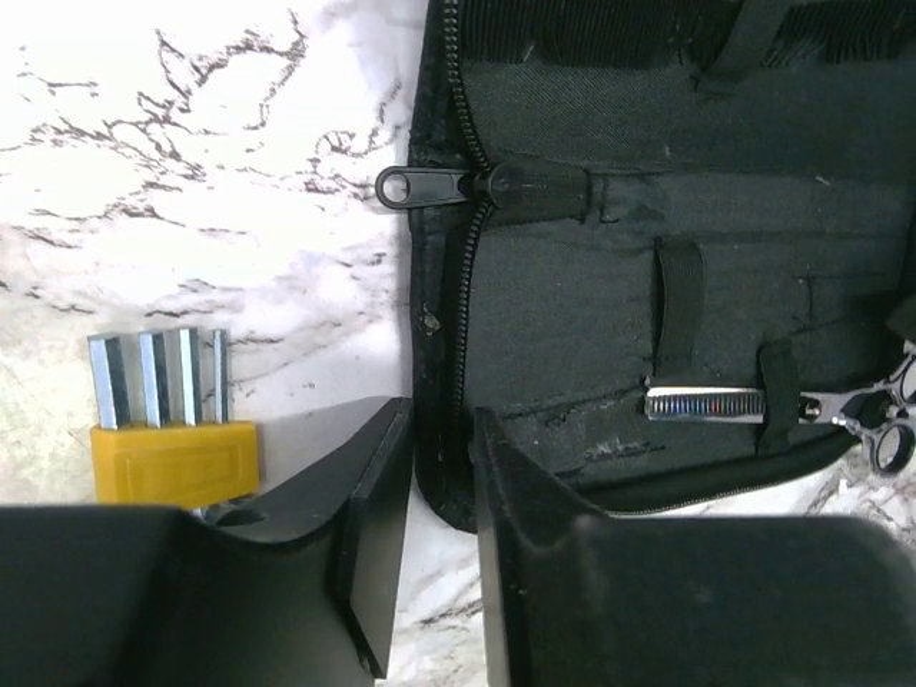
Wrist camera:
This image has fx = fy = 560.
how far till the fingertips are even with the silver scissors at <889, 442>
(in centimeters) roughly 3.6 cm
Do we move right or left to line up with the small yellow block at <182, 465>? left
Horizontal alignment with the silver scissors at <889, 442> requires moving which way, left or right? right
